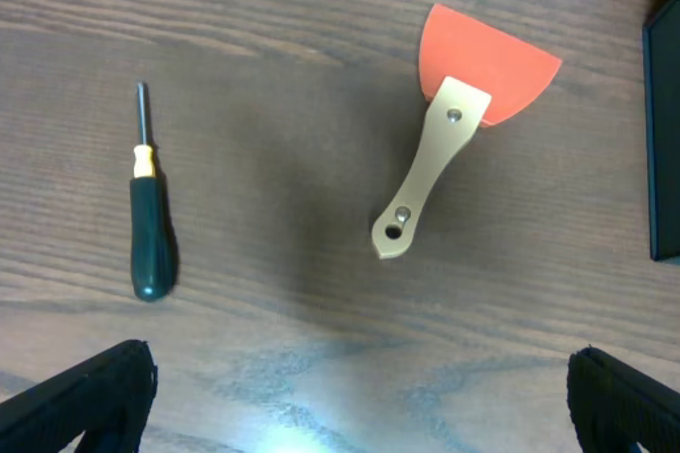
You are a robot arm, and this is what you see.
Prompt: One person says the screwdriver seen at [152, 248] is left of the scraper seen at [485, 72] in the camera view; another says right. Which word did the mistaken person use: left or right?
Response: Right

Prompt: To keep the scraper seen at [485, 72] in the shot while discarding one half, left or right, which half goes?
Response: Left

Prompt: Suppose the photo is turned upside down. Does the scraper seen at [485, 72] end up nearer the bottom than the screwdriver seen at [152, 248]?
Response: Yes

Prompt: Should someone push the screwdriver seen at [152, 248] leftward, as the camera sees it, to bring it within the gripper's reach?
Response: No

